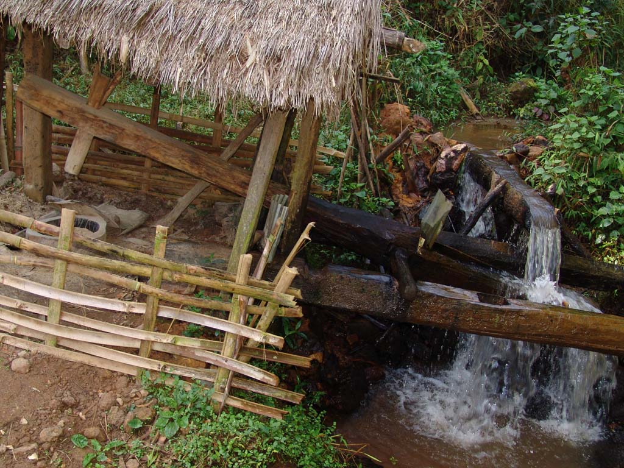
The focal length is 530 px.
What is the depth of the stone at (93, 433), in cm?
347.7
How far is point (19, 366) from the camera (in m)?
3.72
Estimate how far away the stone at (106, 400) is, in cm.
369.1
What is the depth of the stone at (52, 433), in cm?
335.2
